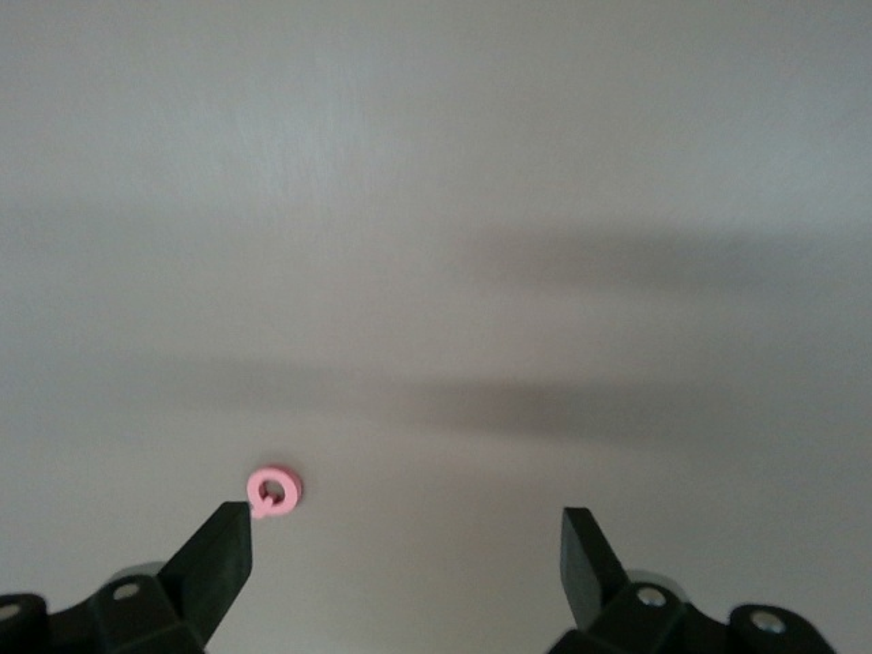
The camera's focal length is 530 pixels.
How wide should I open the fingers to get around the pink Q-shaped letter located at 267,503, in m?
0.03 meters
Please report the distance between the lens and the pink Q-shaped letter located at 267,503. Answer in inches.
13 inches
